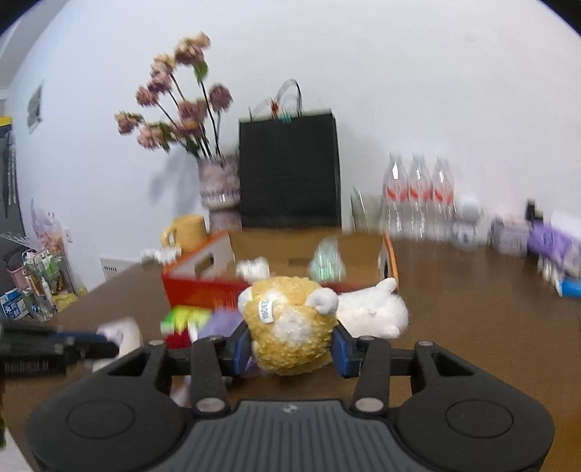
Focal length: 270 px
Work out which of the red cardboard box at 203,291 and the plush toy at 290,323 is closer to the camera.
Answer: The plush toy.
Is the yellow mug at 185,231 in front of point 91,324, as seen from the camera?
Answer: No.
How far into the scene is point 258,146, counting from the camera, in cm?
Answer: 64.0 centimetres.
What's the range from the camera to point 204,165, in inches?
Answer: 27.1 inches.
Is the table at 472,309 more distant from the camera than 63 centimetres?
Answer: No.
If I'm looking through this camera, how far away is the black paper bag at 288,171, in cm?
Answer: 63.9 centimetres.
